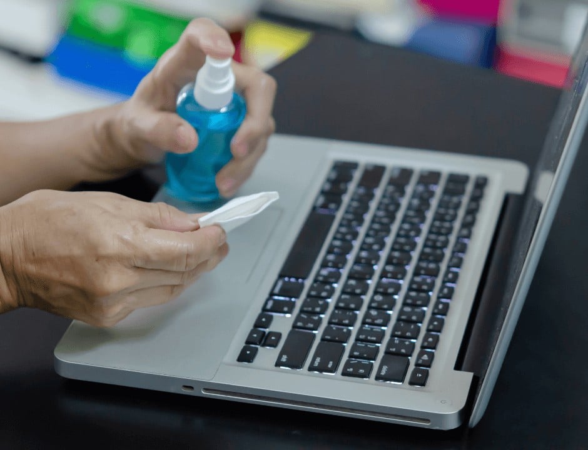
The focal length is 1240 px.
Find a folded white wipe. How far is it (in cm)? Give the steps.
Pixel: (238, 210)
Edges: (200, 226), (279, 194)
Span in the image = √((279 - 200)² + (226 - 194)²) = 85 px
Real span ≈ 6.0 cm
Depth = focal length × real span / span in the image = 1240 × 6.0 / 85 = 87.5 cm
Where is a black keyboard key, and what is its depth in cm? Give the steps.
Pixel: (307, 245)
Edges: (290, 276), (324, 214)
Span in the image = √((324 - 290)² + (276 - 214)²) = 71 px
Real span ≈ 5.6 cm
Depth = focal length × real span / span in the image = 1240 × 5.6 / 71 = 97.8 cm
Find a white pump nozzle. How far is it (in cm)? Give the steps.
Pixel: (214, 84)
Edges: (209, 109), (219, 59)
Span in the image = √((219 - 209)² + (109 - 59)²) = 51 px
Real span ≈ 3.8 cm
Depth = focal length × real span / span in the image = 1240 × 3.8 / 51 = 92.4 cm
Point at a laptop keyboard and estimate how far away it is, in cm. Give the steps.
Pixel: (372, 274)
Edges: (301, 369), (445, 174)
Span in the image = √((445 - 301)² + (369 - 174)²) = 242 px
Real span ≈ 18.2 cm
Depth = focal length × real span / span in the image = 1240 × 18.2 / 242 = 93.3 cm
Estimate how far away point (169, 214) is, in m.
0.876
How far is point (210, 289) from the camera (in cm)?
92.2
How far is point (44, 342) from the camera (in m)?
0.913
